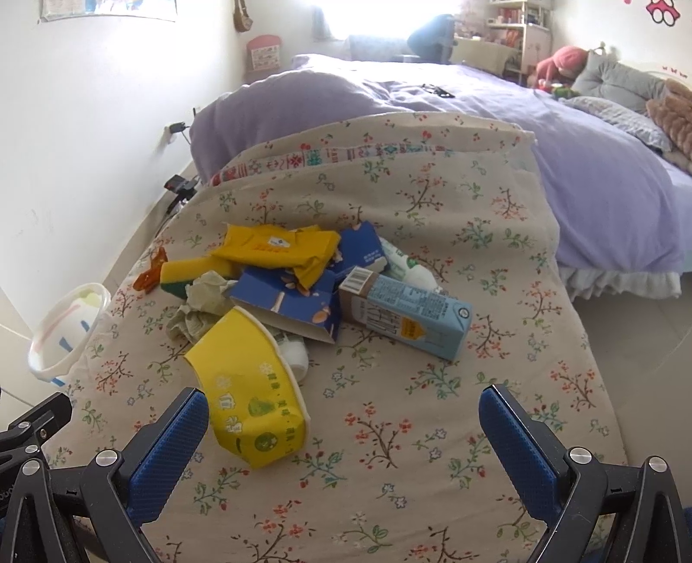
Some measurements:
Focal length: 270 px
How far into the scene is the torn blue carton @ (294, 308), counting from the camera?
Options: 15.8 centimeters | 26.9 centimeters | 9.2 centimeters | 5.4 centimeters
26.9 centimeters
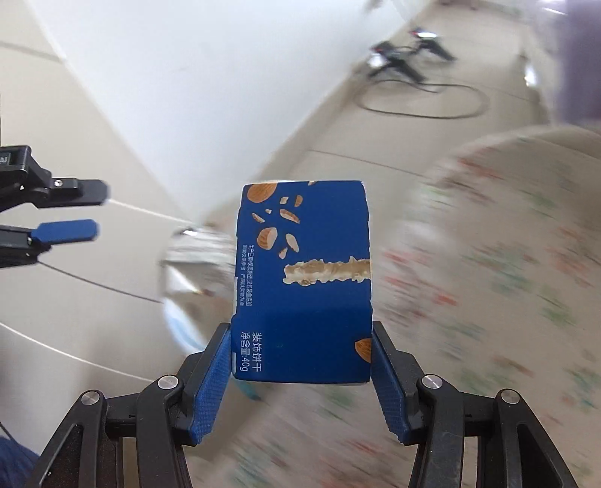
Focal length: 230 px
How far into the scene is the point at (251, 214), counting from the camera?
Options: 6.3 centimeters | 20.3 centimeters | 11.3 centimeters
11.3 centimeters
